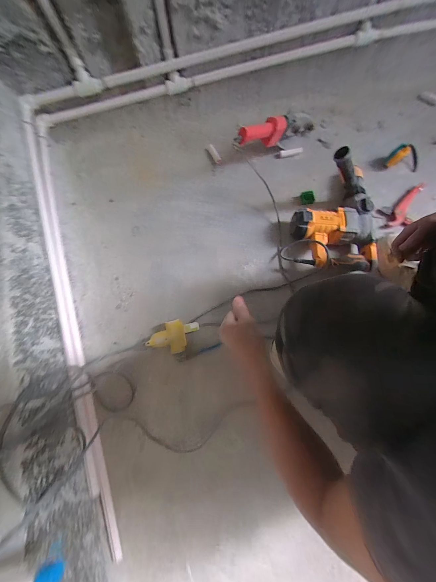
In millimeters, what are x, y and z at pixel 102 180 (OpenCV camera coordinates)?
(-392, -376, 698)

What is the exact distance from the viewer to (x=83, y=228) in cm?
63.7

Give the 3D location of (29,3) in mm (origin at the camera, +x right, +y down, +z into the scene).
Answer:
(-392, -599, 430)

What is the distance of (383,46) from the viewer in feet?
2.177

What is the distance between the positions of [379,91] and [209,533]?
150.4cm

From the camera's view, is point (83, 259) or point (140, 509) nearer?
point (140, 509)

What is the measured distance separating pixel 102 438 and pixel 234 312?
47.7cm

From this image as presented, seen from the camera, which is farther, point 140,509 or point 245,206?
point 245,206

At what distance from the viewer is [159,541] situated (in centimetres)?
48.5

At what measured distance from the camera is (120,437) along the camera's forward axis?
53.5 cm

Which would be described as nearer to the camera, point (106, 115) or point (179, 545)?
point (179, 545)

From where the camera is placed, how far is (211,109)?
69.8cm

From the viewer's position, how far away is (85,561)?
390 millimetres

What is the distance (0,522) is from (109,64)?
97.6 cm

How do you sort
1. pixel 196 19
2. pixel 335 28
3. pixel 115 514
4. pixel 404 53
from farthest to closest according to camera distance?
1. pixel 404 53
2. pixel 335 28
3. pixel 196 19
4. pixel 115 514

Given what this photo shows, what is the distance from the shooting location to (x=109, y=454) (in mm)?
513

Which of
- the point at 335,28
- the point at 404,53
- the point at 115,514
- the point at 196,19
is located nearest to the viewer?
the point at 115,514

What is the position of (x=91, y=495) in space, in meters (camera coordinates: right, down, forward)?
(-0.268, 0.432, 0.436)

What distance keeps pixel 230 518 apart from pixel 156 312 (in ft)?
1.846

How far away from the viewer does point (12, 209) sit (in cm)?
44.2

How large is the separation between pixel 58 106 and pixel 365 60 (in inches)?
38.64

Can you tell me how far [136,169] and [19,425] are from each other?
0.765 metres

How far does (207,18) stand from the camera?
1.675ft
